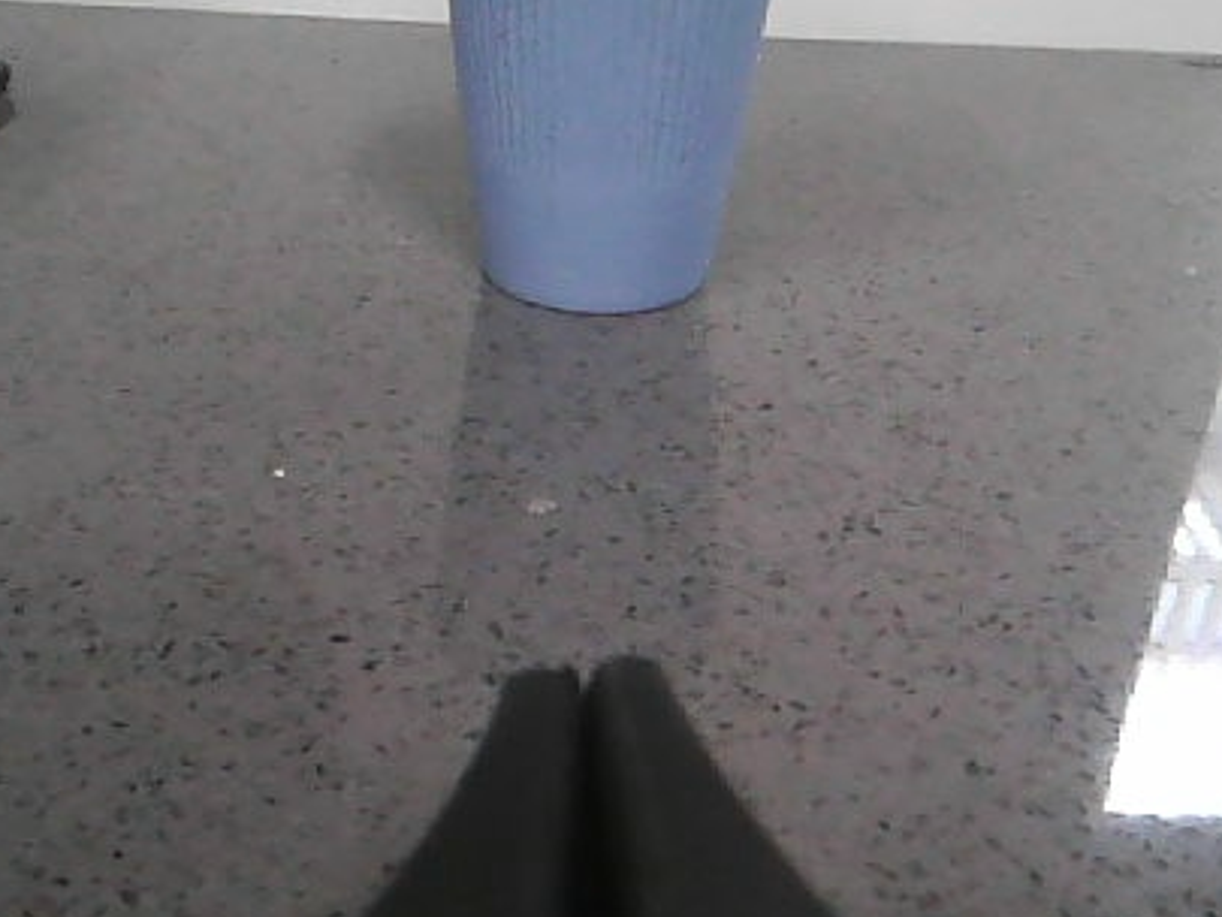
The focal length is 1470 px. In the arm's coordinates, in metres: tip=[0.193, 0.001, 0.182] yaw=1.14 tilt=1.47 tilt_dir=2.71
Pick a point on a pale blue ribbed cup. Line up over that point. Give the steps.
Pale blue ribbed cup: pixel (617, 43)
Spot straight below the gripper: below the image
Gap right in the image ≈ 0.005 m
Gap up in the image ≈ 0.206 m
Image right, in the arm's axes = (cos(yaw), sin(yaw)) = (cos(1.14), sin(1.14)) = (0.418, 0.909)
Image up, in the arm's axes = (-sin(yaw), cos(yaw)) = (-0.909, 0.418)
Move = gap right · image right + gap up · image up = 0.005 · (0.418, 0.909) + 0.206 · (-0.909, 0.418) = (-0.185, 0.091) m
Goal = tip + move = (0.193, 0.001) + (-0.185, 0.091) = (0.008, 0.092) m
Distance to move = √((-0.185)² + 0.091²) = 0.206 m
Lined up before moving (within 0.02 m)? 0.206 ≥ 0.02, so no
